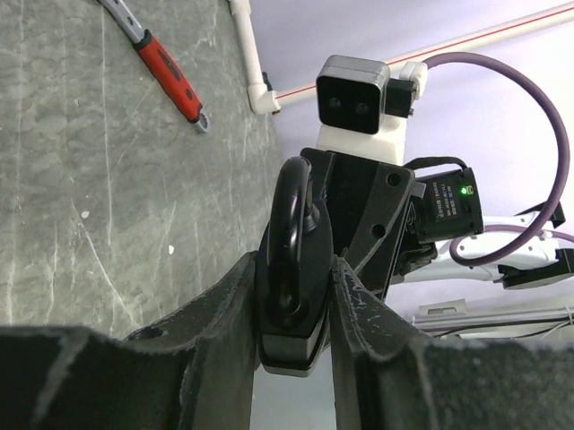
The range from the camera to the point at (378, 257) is 23 centimeters.
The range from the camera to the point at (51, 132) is 31 centimeters.
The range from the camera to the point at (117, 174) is 36 centimeters.
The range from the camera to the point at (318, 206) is 14 centimeters.
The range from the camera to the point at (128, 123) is 39 centimeters.
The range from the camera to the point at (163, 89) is 45 centimeters.
